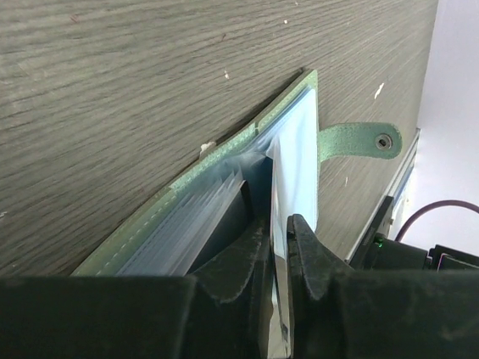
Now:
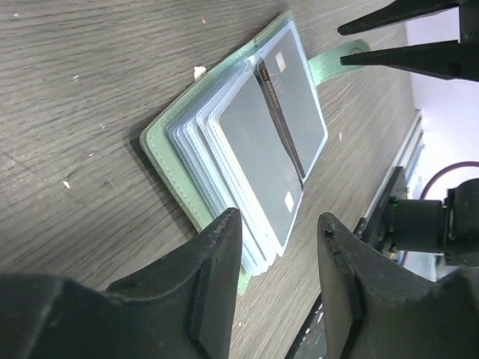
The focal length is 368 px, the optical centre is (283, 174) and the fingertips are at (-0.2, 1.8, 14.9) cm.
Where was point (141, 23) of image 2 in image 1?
[133, 96]
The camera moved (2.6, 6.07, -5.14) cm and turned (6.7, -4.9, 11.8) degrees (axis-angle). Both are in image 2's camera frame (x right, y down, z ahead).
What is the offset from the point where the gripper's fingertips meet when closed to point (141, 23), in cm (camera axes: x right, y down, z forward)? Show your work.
In image 1: (133, 96)
Lens distortion: small
With the camera's turn undone = (133, 96) rotated by (-6.7, 4.9, -11.8) degrees = (162, 169)
Disparity in y = 169 − 23 = 146 px
Pixels from centre = 169 − 174 = -5 px
Depth = (focal length × move down − pixels from centre × move ahead) ÷ disparity = (368 × 6.07 − (-5) × (-5.14)) ÷ 146 = (2233.76 − 25.7) ÷ 146 = 2208.06 ÷ 146 = 15.1 cm
Right of the camera = (x − centre x) × depth ÷ focal length = (141 − 283) × 15.1 ÷ 368 = -5.8 cm
Down from the camera = (y − centre y) × depth ÷ focal length = (23 − 174) × 15.1 ÷ 368 = -6.2 cm
From the fingertips = (right, down, depth) − fingertips = (-5.8, -6.2, 15.1) − (-0.2, 1.8, 14.9) = (-5.6, -8.0, 0.2) cm
Between the fingers? no
